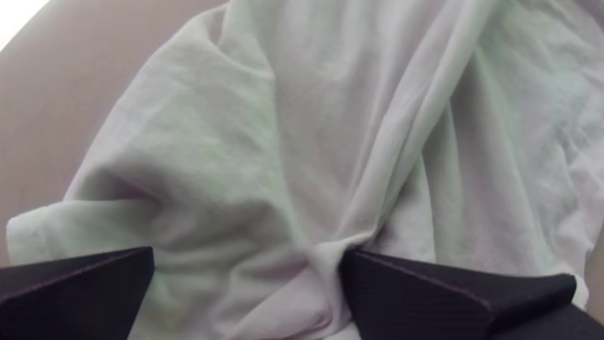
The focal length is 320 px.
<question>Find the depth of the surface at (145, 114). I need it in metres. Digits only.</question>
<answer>0.105</answer>
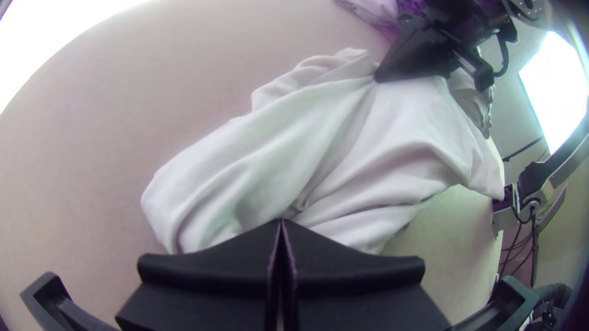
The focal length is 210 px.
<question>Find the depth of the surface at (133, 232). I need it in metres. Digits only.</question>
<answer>0.109</answer>
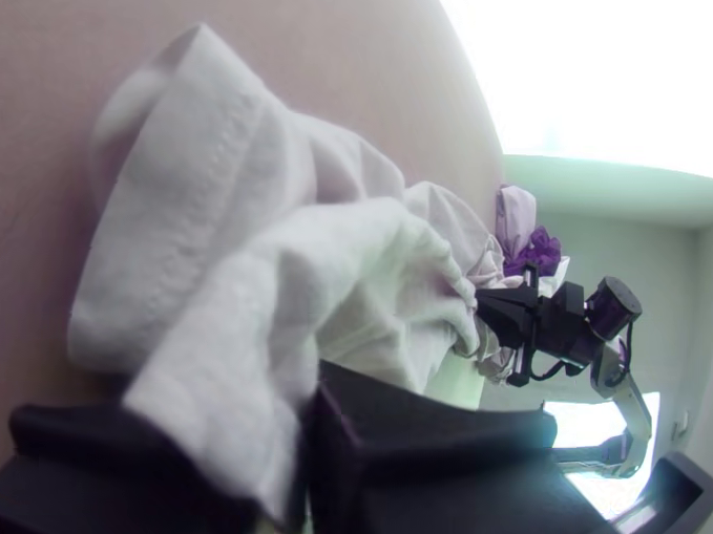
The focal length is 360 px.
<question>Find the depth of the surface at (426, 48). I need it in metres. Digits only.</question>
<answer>0.279</answer>
